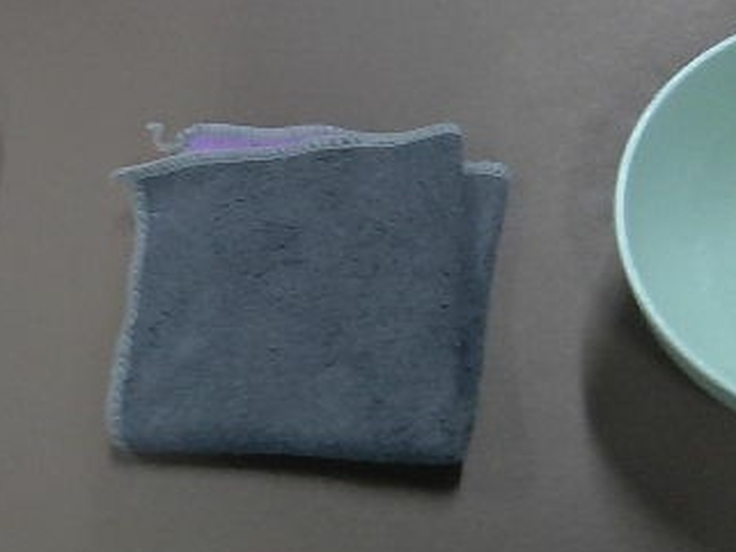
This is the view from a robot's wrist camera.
Q1. From where the camera stands, is the surface at (x=670, y=104) or the surface at (x=526, y=150) closer?
A1. surface at (x=670, y=104)

Q2. From where the camera stands, is the surface at (x=576, y=466) or the surface at (x=528, y=72) closer?
A2. surface at (x=576, y=466)

Q3. Tell me how far it is between the surface at (x=528, y=72) and the surface at (x=239, y=493). Answer in mm.
A3. 189

Q4. Q: distance between the surface at (x=526, y=150) and the surface at (x=670, y=104), in mm?
A4. 73

